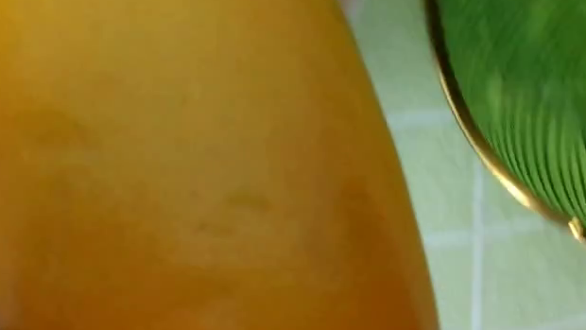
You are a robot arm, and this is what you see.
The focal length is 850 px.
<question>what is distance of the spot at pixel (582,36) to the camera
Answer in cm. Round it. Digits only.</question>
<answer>25</answer>
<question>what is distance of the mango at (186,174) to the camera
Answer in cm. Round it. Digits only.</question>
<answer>10</answer>
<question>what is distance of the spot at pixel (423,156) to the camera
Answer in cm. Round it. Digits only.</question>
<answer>25</answer>
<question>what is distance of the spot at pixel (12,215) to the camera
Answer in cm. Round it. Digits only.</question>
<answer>11</answer>
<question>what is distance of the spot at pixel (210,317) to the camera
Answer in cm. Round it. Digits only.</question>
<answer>10</answer>
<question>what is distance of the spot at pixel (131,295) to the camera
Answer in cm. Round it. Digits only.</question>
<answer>10</answer>
